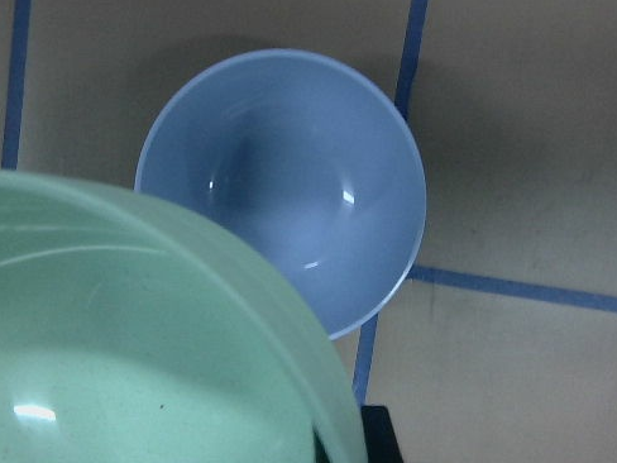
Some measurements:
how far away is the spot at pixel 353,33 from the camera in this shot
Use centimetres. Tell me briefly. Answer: Depth: 35.8 cm.
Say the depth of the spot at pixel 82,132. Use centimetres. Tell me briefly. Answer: Around 36.6 cm.
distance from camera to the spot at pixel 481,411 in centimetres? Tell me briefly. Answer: I'd say 38.6 cm.
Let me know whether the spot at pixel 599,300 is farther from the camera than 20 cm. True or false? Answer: true
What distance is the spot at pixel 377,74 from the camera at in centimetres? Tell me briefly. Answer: The spot at pixel 377,74 sits about 36.0 cm away.
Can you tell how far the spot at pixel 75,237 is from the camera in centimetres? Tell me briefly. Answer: Its depth is about 17.6 cm.
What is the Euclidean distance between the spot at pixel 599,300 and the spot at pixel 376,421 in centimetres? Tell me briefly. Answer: It's about 28.6 cm.
